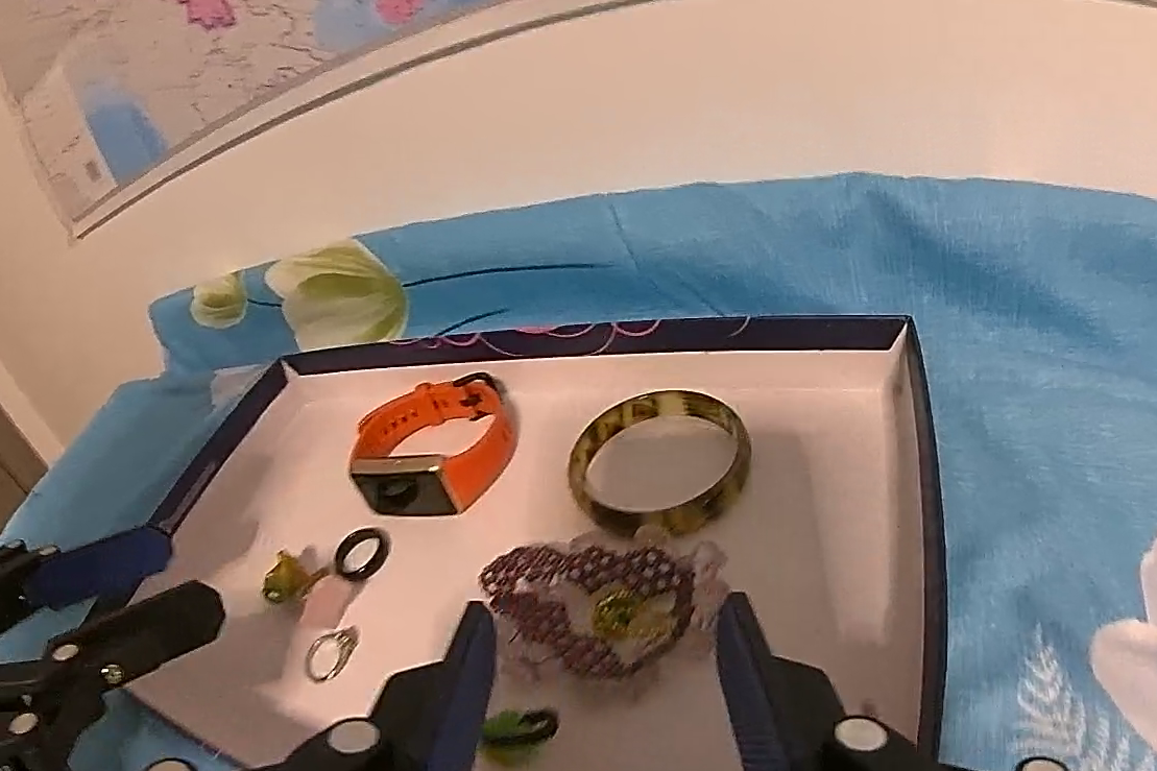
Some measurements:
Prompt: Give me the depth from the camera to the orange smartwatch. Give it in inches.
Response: 9 inches

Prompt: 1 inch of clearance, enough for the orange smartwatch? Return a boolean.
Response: False

